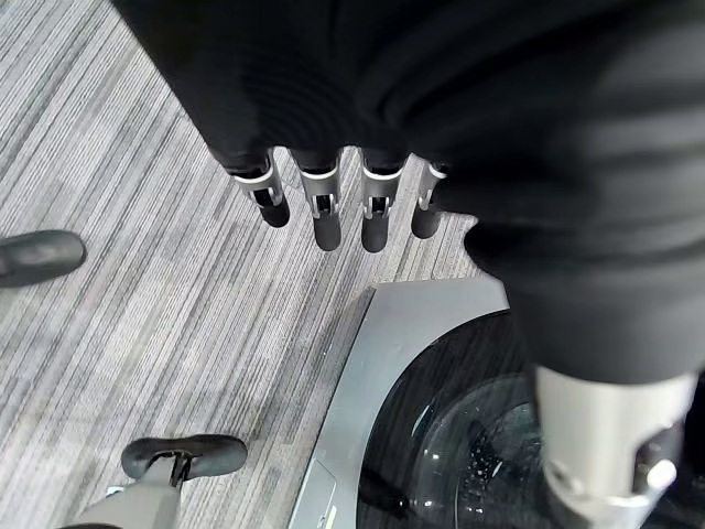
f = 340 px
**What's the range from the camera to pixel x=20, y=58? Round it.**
46 cm

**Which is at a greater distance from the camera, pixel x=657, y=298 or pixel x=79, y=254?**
pixel x=79, y=254

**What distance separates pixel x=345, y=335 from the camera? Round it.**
67 cm

